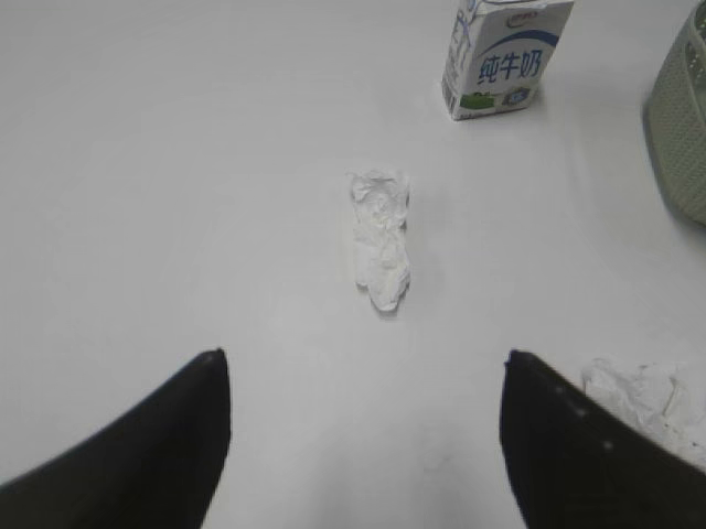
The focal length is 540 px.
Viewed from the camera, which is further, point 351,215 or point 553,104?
point 553,104

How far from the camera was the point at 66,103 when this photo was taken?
443mm

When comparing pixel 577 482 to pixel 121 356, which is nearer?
pixel 577 482

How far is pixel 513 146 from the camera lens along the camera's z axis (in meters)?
0.424

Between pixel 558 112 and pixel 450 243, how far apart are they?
5.81 inches

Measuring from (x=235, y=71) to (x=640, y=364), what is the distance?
1.236 ft

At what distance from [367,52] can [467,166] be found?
0.137 meters

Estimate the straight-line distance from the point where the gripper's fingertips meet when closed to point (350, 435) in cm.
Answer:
23.6

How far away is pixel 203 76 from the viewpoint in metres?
0.453

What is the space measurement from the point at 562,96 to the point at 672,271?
162 mm

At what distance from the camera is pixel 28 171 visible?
1.368ft

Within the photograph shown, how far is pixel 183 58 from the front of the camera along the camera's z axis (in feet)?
1.510

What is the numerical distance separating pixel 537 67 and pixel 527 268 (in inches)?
5.68

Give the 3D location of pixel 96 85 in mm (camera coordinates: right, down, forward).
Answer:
(-214, -135, 449)

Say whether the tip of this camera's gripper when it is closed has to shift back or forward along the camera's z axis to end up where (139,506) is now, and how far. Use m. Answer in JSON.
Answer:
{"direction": "back", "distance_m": 0.045}

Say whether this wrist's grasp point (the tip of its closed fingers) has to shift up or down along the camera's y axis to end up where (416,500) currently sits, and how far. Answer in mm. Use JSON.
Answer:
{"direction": "down", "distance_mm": 118}

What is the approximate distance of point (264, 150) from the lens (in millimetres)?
424

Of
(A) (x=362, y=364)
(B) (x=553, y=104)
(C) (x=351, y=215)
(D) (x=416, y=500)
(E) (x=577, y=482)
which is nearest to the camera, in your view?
(E) (x=577, y=482)

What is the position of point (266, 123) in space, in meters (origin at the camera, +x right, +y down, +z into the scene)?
(-0.072, -0.100, 0.434)

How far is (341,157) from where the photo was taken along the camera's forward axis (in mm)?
422

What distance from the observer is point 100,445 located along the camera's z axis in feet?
0.263

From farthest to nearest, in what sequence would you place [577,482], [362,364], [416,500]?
[362,364] > [416,500] > [577,482]

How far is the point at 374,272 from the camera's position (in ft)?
1.194

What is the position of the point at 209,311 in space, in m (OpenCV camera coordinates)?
(-0.101, 0.043, 0.373)

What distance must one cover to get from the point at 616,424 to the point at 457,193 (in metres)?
0.330

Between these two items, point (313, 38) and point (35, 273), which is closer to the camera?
point (35, 273)

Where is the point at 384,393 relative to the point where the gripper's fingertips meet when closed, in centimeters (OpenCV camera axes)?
(1.6, 6.1, 23.0)
